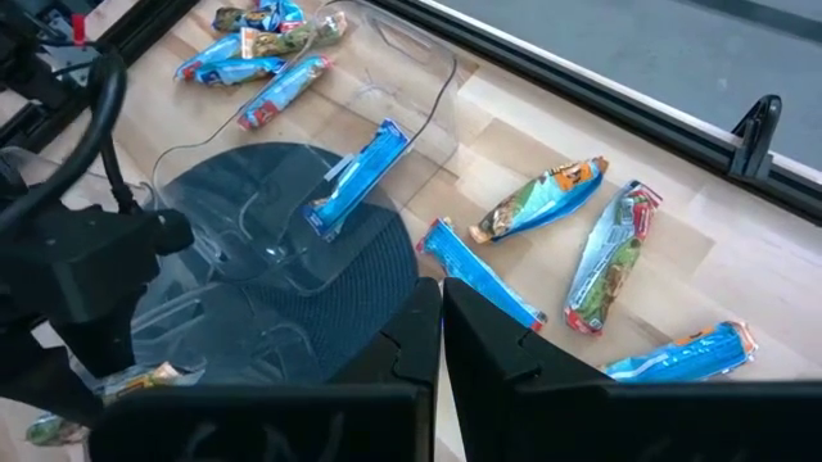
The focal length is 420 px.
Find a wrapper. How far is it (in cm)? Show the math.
Pixel: (618, 235)
Edge pixels: (573, 328), (643, 185)
Size in the image = √((643 - 573)² + (328 - 185)²) = 159 px
Actual size ≈ 13.0 cm
Depth = focal length · actual size / size in the image = 420 · 13.0 / 159 = 34.3 cm
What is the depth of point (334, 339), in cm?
37.8
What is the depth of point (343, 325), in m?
0.38
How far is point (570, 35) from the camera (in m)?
1.46
